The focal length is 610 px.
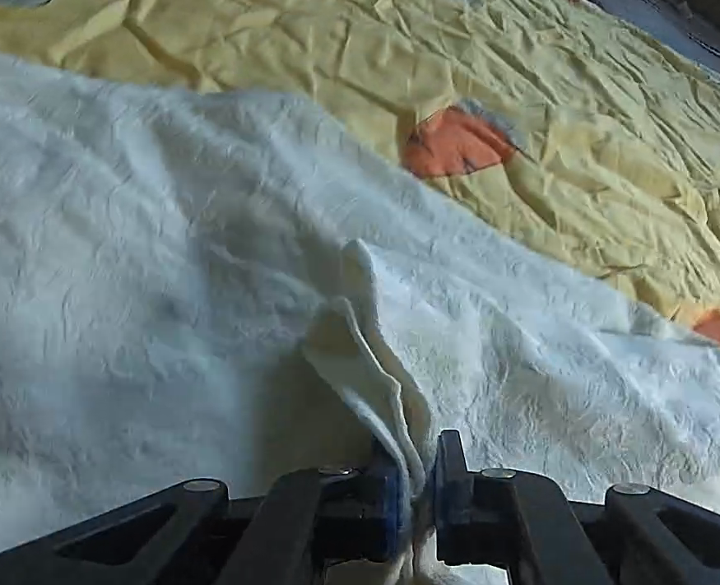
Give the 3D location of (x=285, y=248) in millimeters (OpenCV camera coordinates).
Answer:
(-24, -14, 194)

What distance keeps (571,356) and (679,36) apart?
42.15 inches

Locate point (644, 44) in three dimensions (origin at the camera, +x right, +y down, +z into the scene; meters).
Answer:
(0.341, -0.307, 0.645)

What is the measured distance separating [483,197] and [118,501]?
212 millimetres

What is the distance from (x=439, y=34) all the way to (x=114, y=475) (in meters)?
0.35

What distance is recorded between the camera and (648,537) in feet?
0.24

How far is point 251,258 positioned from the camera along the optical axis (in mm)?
189

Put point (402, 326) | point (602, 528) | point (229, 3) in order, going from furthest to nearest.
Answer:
point (229, 3), point (402, 326), point (602, 528)

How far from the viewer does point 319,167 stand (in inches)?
8.43

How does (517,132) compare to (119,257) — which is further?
(517,132)

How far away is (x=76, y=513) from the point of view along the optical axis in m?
0.13

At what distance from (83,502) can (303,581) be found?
0.08m

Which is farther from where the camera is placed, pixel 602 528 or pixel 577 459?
pixel 577 459

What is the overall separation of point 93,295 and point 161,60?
0.14 m

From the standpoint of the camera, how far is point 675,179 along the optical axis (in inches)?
15.37

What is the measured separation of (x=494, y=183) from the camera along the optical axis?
0.30 m

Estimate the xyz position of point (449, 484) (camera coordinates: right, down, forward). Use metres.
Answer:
(0.016, 0.035, 0.109)

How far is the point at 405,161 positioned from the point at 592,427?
0.15 metres

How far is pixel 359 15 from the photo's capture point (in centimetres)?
35.4

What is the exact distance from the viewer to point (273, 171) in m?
0.20

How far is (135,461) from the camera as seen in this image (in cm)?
14.3

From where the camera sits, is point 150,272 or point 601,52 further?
point 601,52

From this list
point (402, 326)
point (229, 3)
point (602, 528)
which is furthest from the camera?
point (229, 3)
